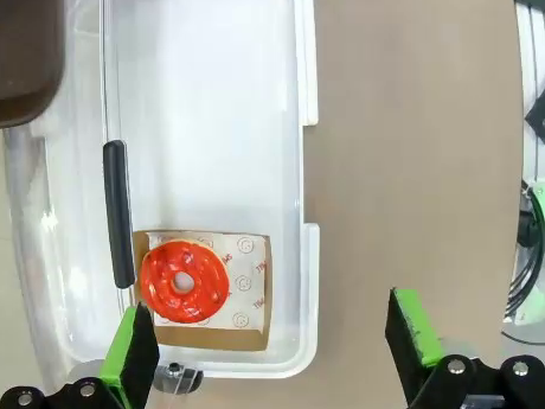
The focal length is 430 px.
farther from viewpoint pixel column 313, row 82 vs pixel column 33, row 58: Pixel column 313, row 82
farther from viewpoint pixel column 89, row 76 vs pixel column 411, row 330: Pixel column 89, row 76
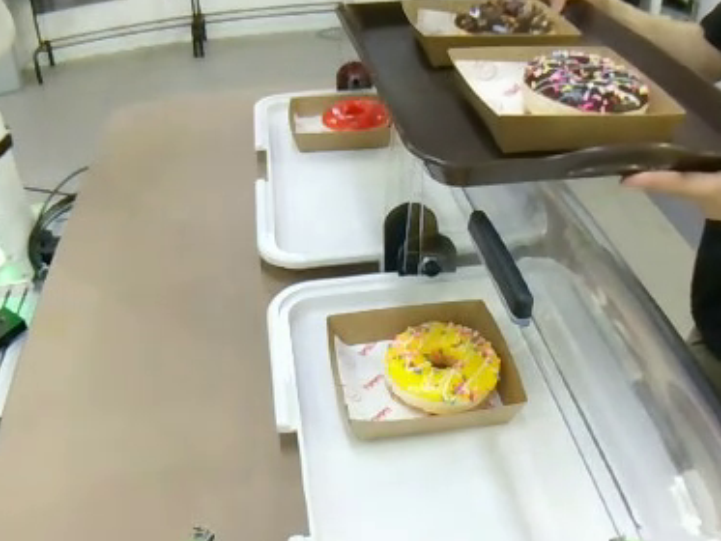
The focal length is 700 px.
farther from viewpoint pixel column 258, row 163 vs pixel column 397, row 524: Pixel column 258, row 163
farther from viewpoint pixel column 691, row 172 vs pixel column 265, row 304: Pixel column 265, row 304
